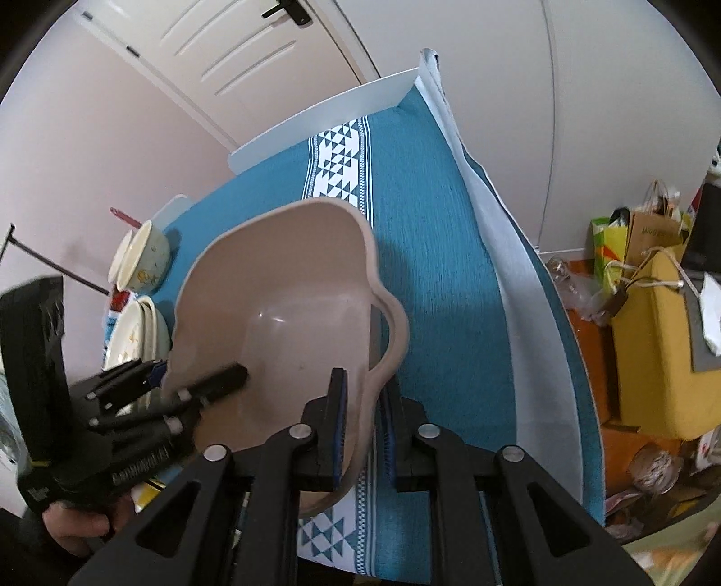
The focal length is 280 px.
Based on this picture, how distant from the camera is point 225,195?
32.0cm

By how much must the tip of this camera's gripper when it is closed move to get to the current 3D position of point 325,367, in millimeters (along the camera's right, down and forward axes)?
(-23, 0, 30)

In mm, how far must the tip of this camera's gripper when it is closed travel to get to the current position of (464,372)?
52

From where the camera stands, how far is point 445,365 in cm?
14.0

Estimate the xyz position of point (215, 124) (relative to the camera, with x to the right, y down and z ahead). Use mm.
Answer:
(-783, -961, 1091)

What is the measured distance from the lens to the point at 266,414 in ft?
0.53

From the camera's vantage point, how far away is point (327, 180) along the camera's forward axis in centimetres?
23.6

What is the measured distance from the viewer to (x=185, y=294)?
0.15 metres

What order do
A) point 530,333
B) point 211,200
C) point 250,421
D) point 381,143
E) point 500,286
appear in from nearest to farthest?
1. point 530,333
2. point 500,286
3. point 250,421
4. point 381,143
5. point 211,200

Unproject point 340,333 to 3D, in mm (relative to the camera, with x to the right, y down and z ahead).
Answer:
(-13, 17, 163)

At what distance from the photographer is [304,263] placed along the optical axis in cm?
16.5

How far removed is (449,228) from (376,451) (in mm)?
140

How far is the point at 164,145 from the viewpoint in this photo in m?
0.90

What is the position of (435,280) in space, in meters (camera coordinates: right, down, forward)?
(0.043, -0.014, 0.158)

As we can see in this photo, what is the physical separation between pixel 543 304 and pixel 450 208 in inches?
3.86

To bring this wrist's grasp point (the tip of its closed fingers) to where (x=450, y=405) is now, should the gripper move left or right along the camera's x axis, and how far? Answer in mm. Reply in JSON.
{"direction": "right", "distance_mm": 44}

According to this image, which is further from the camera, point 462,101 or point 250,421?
point 462,101

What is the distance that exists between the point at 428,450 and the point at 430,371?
77 millimetres

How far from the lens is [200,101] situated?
930 millimetres

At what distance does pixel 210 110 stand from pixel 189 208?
1160mm

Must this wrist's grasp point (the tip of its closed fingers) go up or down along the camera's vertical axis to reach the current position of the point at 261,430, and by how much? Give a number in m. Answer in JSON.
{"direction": "down", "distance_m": 0.044}

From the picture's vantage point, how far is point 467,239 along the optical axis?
15.6 cm

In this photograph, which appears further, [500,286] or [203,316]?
[203,316]

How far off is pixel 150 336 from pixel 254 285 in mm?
177

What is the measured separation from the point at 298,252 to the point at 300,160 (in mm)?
169

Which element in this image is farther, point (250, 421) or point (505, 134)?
point (505, 134)

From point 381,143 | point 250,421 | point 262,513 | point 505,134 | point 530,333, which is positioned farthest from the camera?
point 505,134
